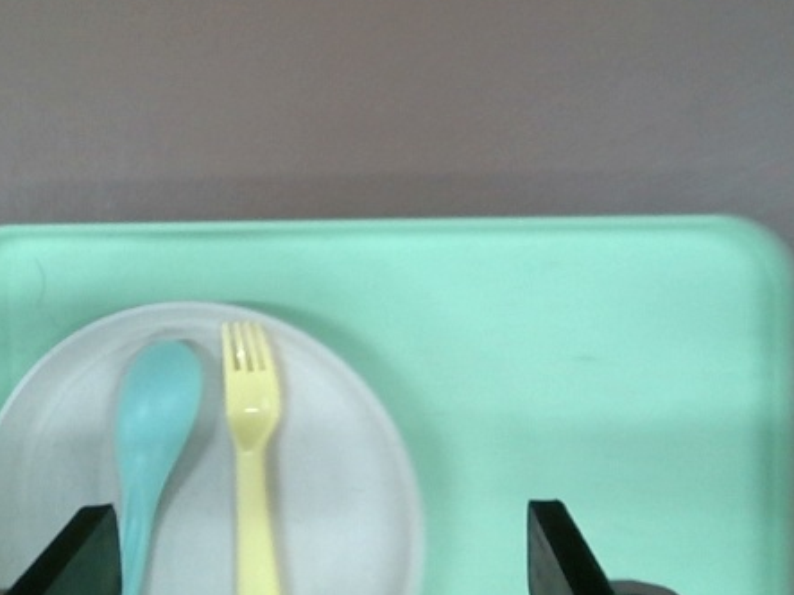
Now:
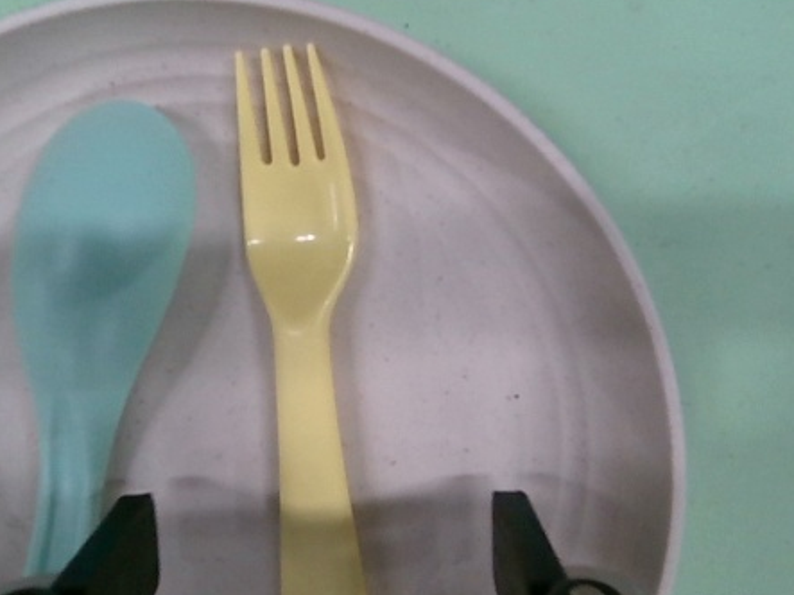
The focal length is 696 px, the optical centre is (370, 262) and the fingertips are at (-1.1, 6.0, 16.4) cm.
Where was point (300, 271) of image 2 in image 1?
[250, 424]
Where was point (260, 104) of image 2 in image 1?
[234, 343]
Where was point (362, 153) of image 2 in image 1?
[283, 366]
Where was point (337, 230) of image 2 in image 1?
[268, 406]
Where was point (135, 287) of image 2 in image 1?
[172, 427]
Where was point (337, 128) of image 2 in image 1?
[270, 356]
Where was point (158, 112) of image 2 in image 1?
[186, 343]
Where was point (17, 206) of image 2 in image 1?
[117, 383]
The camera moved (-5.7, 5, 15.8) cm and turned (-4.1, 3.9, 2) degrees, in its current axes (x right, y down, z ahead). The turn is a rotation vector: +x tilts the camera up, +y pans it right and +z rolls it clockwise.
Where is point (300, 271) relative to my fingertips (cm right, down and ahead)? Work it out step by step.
Match in image 1: (250, 424)
Lens distortion: small
With the camera's turn undone = (250, 424) rotated by (4.1, -3.9, -2) degrees = (208, 379)
Disparity in y = 379 - 271 = 108 px
Pixels from centre = 379 - 262 = 117 px
Depth = (focal length * move down - pixels from centre * move ahead) / disparity = (696 * 5 - 117 * 15.8) / 108 = (3480 - 1848.6) / 108 = 1631.4 / 108 = 15.1 cm
Right of the camera = (x - centre x) * depth / focal length = (300 - 370) * 15.1 / 696 = -1.5 cm
Down from the camera = (y - centre y) * depth / focal length = (271 - 262) * 15.1 / 696 = 0.2 cm
From the fingertips = (right, down, depth) - fingertips = (-1.5, 0.2, 15.1) - (-1.1, 6.0, 16.4) = (-0.4, -5.8, -1.3) cm
Is that point where the fingertips would close? no
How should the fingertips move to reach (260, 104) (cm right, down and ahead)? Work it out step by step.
Match in image 1: (234, 343)
Lens distortion: small
With the camera's turn undone = (234, 343) rotated by (4.1, -3.9, -2) degrees = (187, 299)
Disparity in y = 299 - 104 = 195 px
Pixels from centre = 299 - 262 = 37 px
Depth = (focal length * move down - pixels from centre * move ahead) / disparity = (696 * 5 - 37 * 15.8) / 195 = (3480 - 584.6) / 195 = 2895.4 / 195 = 14.8 cm
Right of the camera = (x - centre x) * depth / focal length = (260 - 370) * 14.8 / 696 = -2.3 cm
Down from the camera = (y - centre y) * depth / focal length = (104 - 262) * 14.8 / 696 = -3.4 cm
From the fingertips = (right, down, depth) - fingertips = (-2.3, -3.4, 14.8) - (-1.1, 6.0, 16.4) = (-1.2, -9.4, -1.6) cm
Is that point where the fingertips would close? no
